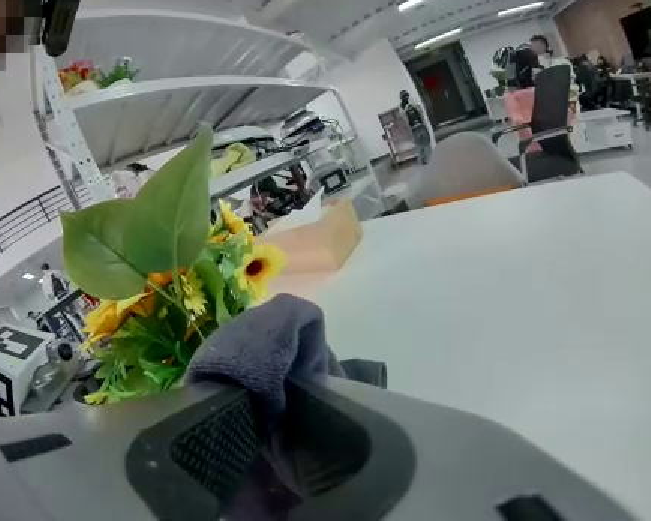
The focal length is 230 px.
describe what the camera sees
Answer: A gripper is holding a dark cloth over a white table, with yellow flowers and green leaves beside it and shelves, chairs and people in the room behind.
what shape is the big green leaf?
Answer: broad oval with a pointed tip
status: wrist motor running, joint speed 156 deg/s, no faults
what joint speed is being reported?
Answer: The reported joint speed is 156 deg/s.
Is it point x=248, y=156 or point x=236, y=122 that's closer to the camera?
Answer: point x=248, y=156
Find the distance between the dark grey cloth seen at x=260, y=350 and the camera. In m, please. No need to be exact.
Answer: 0.09
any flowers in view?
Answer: Yes, there are flowers on the left side of the view.
